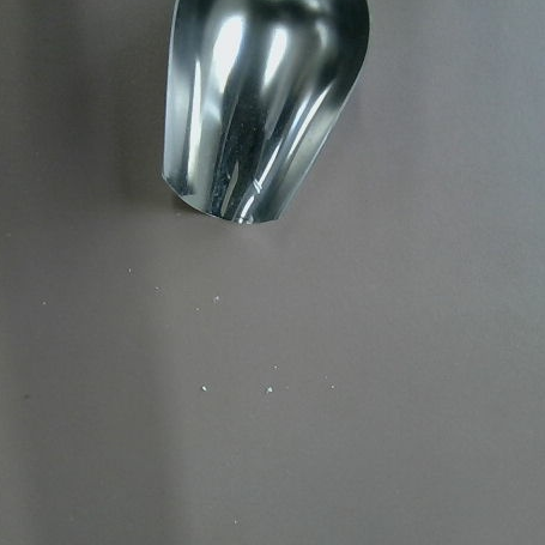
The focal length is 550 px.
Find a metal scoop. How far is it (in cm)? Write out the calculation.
Location: (260, 98)
Edges: (164, 100), (343, 108)
Apparent size = sqrt((343 - 164)**2 + (108 - 100)**2) = 179 px
Actual size ~ 9.2 cm
Depth = focal length * actual size / apparent size = 550 * 9.2 / 179 = 28.3 cm
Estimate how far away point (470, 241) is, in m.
0.324
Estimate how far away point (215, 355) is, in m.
0.330
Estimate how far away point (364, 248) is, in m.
0.324
